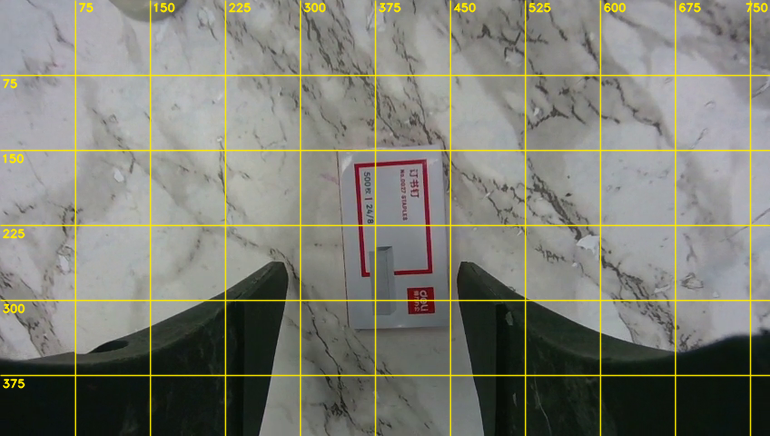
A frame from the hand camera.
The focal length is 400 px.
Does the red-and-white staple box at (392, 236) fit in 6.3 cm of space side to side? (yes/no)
yes
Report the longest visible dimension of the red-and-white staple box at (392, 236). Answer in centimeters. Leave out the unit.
6.9
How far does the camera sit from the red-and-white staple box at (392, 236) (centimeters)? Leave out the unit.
15.1
